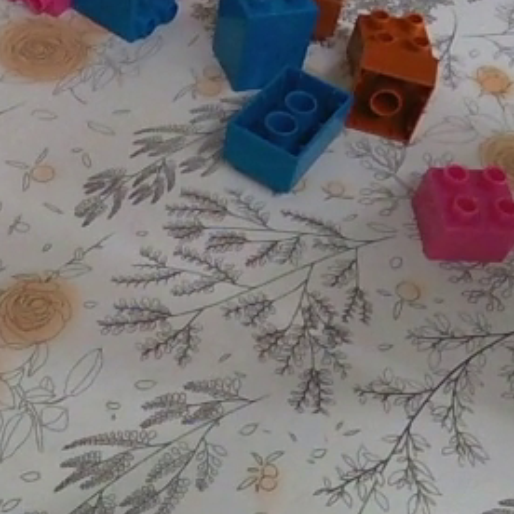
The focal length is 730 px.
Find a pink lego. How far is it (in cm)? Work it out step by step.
Position in the image: (466, 209)
Opposite edges: (468, 170), (468, 259)
Apparent span = 259 − 170 = 89 px
True span ≈ 3.4 cm
Depth = focal length × true span ÷ apparent span = 730 × 3.4 ÷ 89 = 27.9 cm
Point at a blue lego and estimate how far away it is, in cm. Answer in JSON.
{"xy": [269, 12], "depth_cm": 29.5}
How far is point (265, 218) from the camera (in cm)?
28.5
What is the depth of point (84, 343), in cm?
24.8
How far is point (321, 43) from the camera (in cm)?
34.9
